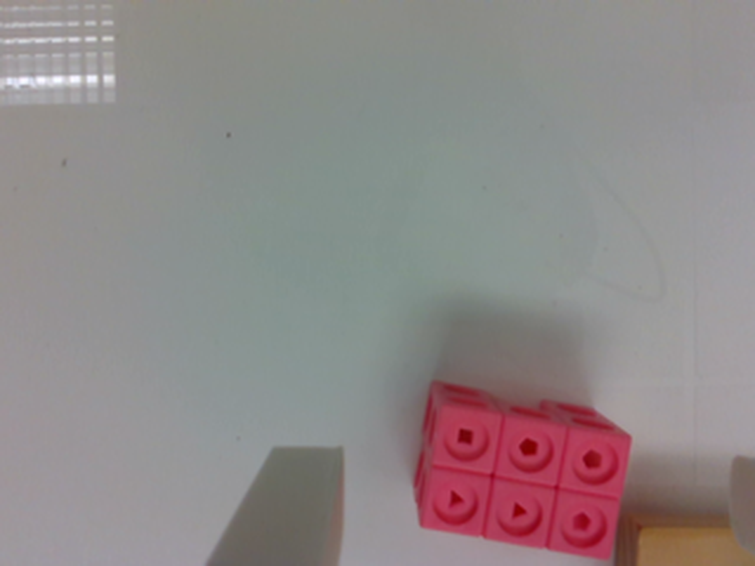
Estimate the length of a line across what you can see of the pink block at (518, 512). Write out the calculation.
Actual size ≈ 1.9 cm
Opposite edges: (488, 507), (551, 519)
Size in pixels = √((551 − 488)² + (519 − 507)²) = 64 px
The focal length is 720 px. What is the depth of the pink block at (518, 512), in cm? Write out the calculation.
Depth = focal length × actual size ÷ size in pixels = 720 × 1.9 ÷ 64 = 21.4 cm
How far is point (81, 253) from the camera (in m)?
0.255
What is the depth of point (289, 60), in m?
0.253
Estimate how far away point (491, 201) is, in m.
0.254
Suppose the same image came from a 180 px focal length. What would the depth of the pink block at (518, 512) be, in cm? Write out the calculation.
Depth = focal length × actual size ÷ size in pixels = 180 × 1.9 ÷ 64 = 5.3 cm
